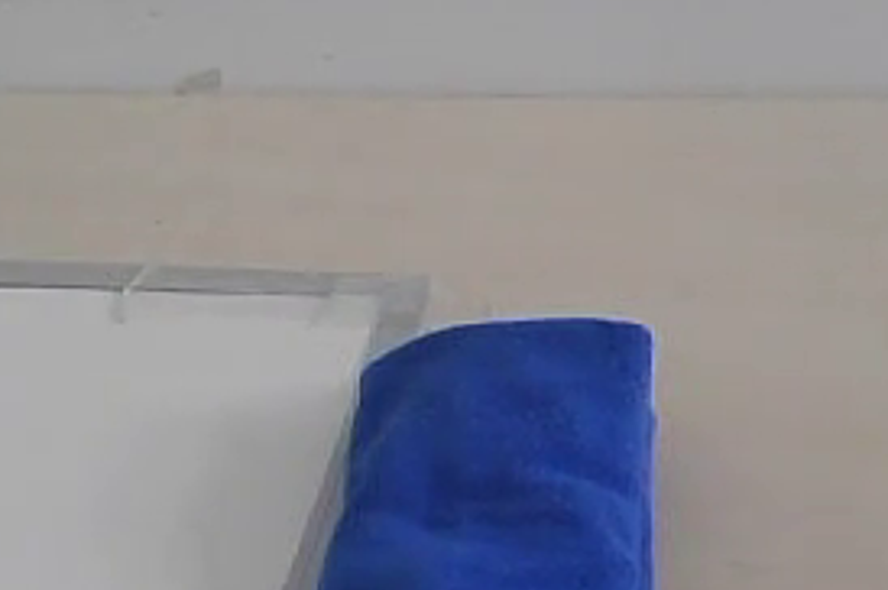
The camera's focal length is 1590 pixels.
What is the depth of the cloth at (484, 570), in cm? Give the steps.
Actual size ≈ 8.0 cm
Opposite edges: (327, 569), (654, 573)
Size in the image = √((654 − 327)² + (573 − 569)²) = 327 px
Depth = focal length × actual size / size in the image = 1590 × 8.0 / 327 = 38.9 cm
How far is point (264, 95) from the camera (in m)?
0.70
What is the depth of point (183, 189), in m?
0.63
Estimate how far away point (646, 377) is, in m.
0.43
